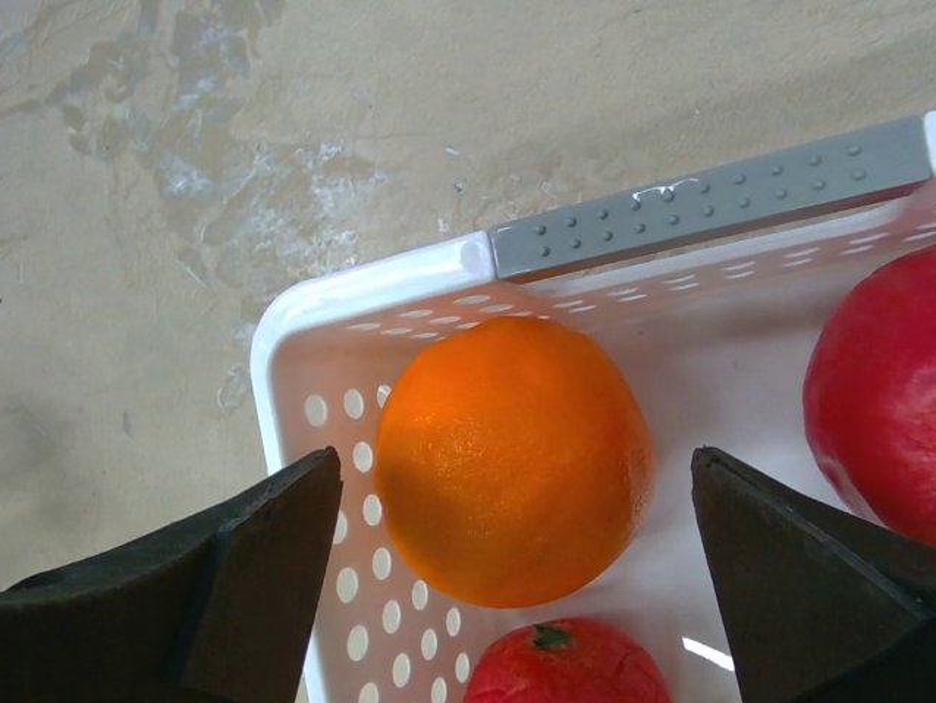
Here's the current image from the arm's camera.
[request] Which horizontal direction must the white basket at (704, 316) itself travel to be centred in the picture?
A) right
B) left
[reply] B)
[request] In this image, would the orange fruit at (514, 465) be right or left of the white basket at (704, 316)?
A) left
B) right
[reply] A)
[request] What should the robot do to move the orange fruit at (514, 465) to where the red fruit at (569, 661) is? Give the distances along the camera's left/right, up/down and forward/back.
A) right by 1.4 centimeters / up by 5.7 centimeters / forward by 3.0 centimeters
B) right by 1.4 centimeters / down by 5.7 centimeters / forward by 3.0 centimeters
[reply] B)
